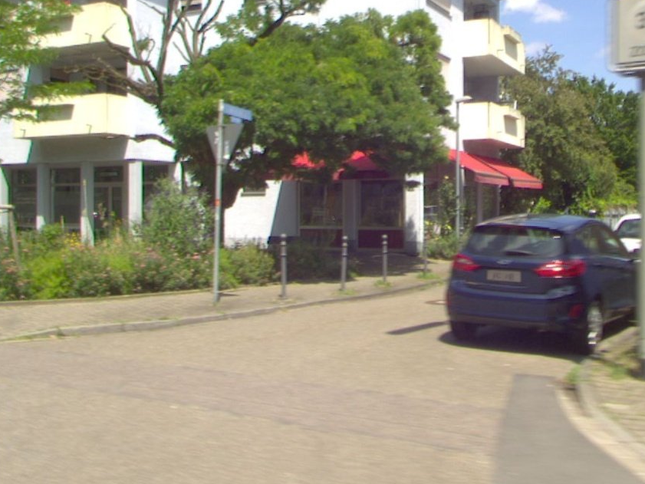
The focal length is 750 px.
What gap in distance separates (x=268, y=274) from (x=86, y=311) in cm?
441

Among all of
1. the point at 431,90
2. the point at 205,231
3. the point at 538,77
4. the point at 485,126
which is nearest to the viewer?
the point at 205,231

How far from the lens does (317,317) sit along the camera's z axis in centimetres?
1113

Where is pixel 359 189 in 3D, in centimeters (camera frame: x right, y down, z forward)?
(117, -159, 2346)

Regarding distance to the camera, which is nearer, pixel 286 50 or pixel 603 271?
pixel 603 271

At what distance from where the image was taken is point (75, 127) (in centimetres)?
2493

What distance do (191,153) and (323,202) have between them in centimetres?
945

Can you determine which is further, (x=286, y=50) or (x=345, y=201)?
(x=345, y=201)

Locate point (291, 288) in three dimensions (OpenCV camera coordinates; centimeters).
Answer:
(-57, 86, 1476)

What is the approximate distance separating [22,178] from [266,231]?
16.2m

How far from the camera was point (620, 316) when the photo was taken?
32.3ft

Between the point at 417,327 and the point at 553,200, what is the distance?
24.5 m

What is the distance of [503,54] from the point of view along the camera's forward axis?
26.1m

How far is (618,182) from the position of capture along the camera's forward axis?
45.7m

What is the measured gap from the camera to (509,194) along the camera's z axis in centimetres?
2750

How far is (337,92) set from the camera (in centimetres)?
1445

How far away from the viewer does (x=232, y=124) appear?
1384 cm

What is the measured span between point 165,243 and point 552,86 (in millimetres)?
19732

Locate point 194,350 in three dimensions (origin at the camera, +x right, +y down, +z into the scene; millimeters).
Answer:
(-1393, 1149, 8517)

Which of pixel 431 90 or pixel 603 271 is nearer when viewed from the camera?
pixel 603 271

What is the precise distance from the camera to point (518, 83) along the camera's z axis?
32822 millimetres

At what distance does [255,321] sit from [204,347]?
91.3 inches

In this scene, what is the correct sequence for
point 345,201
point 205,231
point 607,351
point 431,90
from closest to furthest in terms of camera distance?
point 607,351
point 205,231
point 431,90
point 345,201
